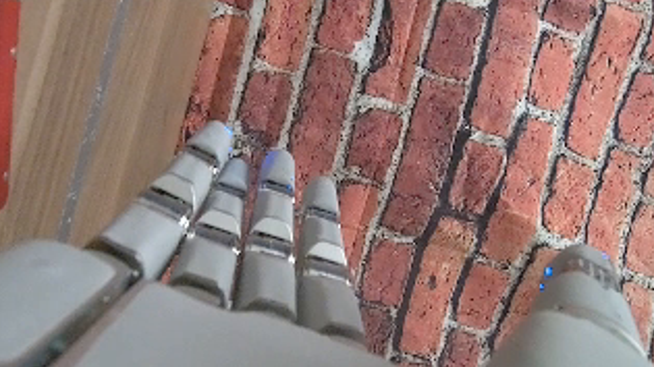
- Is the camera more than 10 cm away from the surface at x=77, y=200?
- Yes
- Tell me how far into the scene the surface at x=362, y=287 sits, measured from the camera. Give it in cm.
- About 60.9 cm
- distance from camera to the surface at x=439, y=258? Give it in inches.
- About 24.1 in
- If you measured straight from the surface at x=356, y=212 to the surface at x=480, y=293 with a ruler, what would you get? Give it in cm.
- About 20.3 cm
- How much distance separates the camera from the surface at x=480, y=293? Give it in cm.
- About 62.8 cm
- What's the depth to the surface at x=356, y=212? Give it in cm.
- About 58.9 cm
